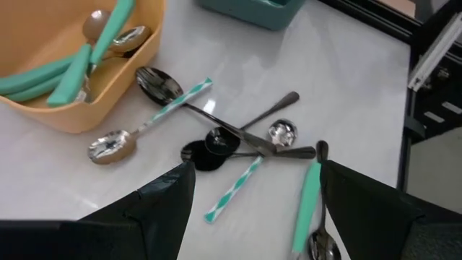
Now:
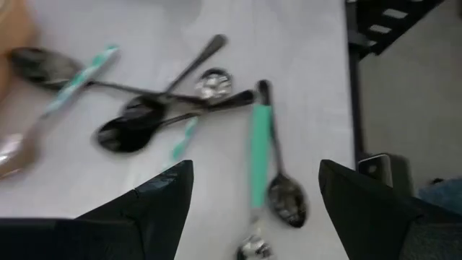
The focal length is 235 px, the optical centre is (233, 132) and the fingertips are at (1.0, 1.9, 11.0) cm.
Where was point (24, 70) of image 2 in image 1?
[142, 83]
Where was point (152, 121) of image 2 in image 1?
[226, 151]
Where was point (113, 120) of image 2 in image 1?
[196, 141]
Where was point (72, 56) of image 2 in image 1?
[177, 80]
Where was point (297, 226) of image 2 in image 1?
out of view
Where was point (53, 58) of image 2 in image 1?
[165, 80]
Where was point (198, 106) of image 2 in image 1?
[265, 148]
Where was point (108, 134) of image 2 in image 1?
[187, 151]
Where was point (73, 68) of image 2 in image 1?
[178, 91]
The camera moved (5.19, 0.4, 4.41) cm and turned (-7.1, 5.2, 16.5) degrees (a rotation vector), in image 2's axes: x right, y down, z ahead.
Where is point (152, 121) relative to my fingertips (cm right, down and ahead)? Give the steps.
In image 1: (226, 151)
Lens distortion: small
With the camera's turn undone = (226, 151) rotated by (7.1, -5.2, -16.5) degrees = (206, 127)
Shift in x = 206 - 152 = 54 px
Pixels from centre = 206 - 233 = -27 px
Depth = (focal length · move right - pixels from centre · move ahead) / shift = (235 · 5.19 - (-27) · 4.41) / 54 = (1219.65 - (-119.07)) / 54 = 1338.72 / 54 = 24.8 cm
Right of the camera = (x - centre x) · depth / focal length = (152 - 233) · 24.8 / 235 = -8.5 cm
Down from the camera = (y - centre y) · depth / focal length = (121 - 132) · 24.8 / 235 = -1.2 cm
Offset = (right, down, depth) - fingertips = (-8.5, -1.2, 24.8) - (1.0, 1.9, 11.0) = (-9.5, -3.1, 13.8) cm
Would closing now pinch that exact spot? no
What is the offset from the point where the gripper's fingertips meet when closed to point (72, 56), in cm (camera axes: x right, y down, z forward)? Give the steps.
In image 1: (177, 80)
Lens distortion: small
With the camera's turn undone = (177, 80) rotated by (7.1, -5.2, -16.5) degrees = (134, 69)
Shift in x = 134 - 72 = 62 px
Pixels from centre = 134 - 233 = -99 px
Depth = (focal length · move right - pixels from centre · move ahead) / shift = (235 · 5.19 - (-99) · 4.41) / 62 = (1219.65 - (-436.59)) / 62 = 1656.24 / 62 = 26.7 cm
Right of the camera ≈ -18.5 cm
Down from the camera ≈ -8.7 cm
Offset = (right, down, depth) - fingertips = (-18.5, -8.7, 26.7) - (1.0, 1.9, 11.0) = (-19.5, -10.6, 15.7) cm
Would closing now pinch that exact spot? no
